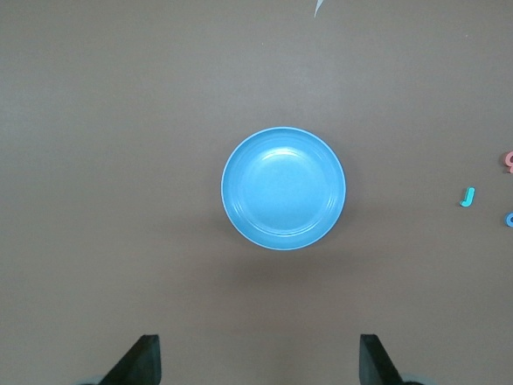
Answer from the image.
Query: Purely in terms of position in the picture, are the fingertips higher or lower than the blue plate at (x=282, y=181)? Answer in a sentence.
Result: In the picture, the fingertips appear lower than the blue plate at (x=282, y=181).
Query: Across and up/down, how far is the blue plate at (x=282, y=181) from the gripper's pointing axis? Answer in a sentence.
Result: The in-plane displacement from the gripper axis to the blue plate at (x=282, y=181) amounts to 10 mm right and 80 mm up.
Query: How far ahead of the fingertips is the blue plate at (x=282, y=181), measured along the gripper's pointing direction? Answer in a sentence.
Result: The approach-axis offset between the TCP and the blue plate at (x=282, y=181) is 396 mm.
